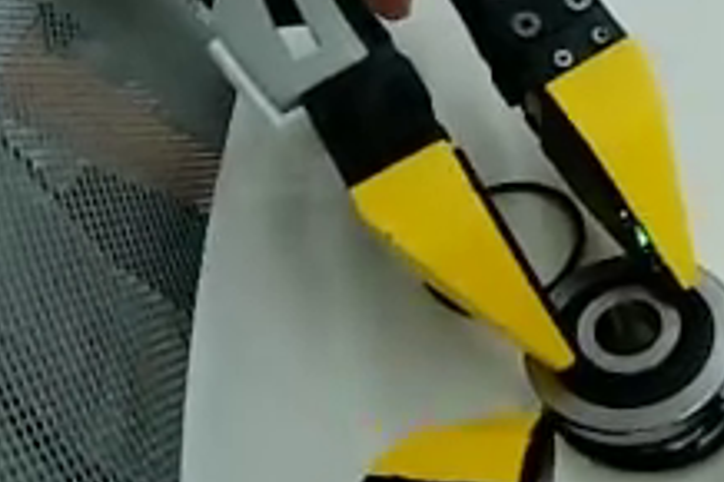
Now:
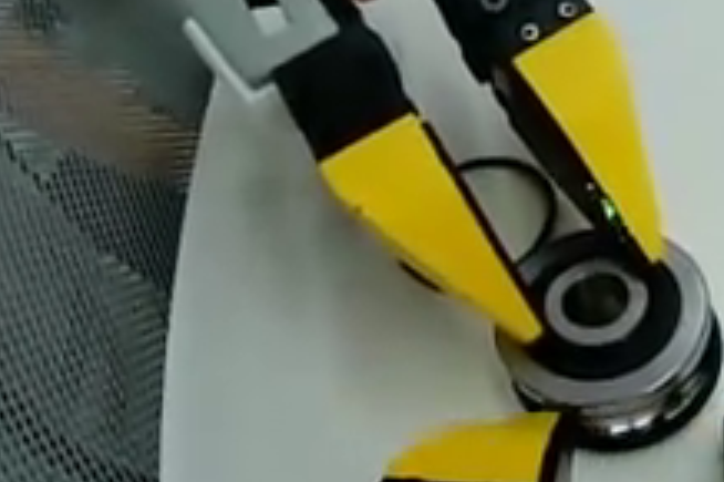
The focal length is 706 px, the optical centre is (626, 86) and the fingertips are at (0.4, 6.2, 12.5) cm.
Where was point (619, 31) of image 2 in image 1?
[653, 57]
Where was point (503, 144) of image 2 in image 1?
[533, 169]
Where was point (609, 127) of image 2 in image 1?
[643, 155]
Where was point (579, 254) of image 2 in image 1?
[611, 280]
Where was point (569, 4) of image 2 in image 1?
[602, 30]
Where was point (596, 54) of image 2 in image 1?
[630, 81]
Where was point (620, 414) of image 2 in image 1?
[654, 441]
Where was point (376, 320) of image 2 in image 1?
[404, 345]
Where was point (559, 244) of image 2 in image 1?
[591, 270]
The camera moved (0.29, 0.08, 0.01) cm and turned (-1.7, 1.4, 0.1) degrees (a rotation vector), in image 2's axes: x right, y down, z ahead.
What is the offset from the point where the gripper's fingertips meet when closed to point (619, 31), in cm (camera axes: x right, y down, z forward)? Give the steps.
In image 1: (653, 57)
Lens distortion: too large to triangulate
Depth by eye ≈ 23.1 cm
Right of the camera = (x - centre x) × depth / focal length = (619 - 626) × 23.1 / 706 = -0.2 cm
Down from the camera = (y - centre y) × depth / focal length = (31 - 86) × 23.1 / 706 = -1.8 cm
Offset = (right, down, depth) - fingertips = (-0.2, -1.8, 23.1) - (0.4, 6.2, 12.5) = (-0.6, -8.0, 10.6) cm
Between the fingers? no
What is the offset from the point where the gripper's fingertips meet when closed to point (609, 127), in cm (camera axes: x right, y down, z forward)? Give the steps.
In image 1: (643, 155)
Lens distortion: small
Corrected for the turn = (643, 155) rotated by (1.7, -1.4, -0.1) degrees = (626, 134)
Shift in x = 626 - 609 = 17 px
Pixels from centre = 626 - 626 = 0 px
Depth = (focal length × move right - pixels from centre × move ahead) / shift = (706 × 0.29 - 0 × 0.01) / 17 = (204.74 - 0) / 17 = 204.74 / 17 = 12.0 cm
Right of the camera = (x - centre x) × depth / focal length = (609 - 626) × 12.0 / 706 = -0.3 cm
Down from the camera = (y - centre y) × depth / focal length = (127 - 86) × 12.0 / 706 = 0.7 cm
Offset = (right, down, depth) - fingertips = (-0.3, 0.7, 12.0) - (0.4, 6.2, 12.5) = (-0.7, -5.5, -0.5) cm
Between the fingers? no
